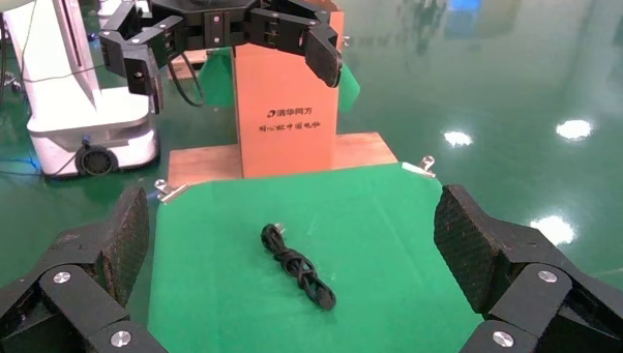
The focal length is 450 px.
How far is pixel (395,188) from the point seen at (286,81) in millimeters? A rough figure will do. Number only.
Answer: 318
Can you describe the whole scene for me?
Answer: A dark bundled cable rests on a green cloth held by metal clips, with black gripper fingers at either side of the view. Behind it stands an orange panel with dark printed writing, and a black robotic arm reaches in from above. A white machine sits on the shiny green floor at the left.
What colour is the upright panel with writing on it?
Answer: The panel is orange.
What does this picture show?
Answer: A bundled black cable lies on a green cloth between two black gripper fingers, with other robot equipment behind it.
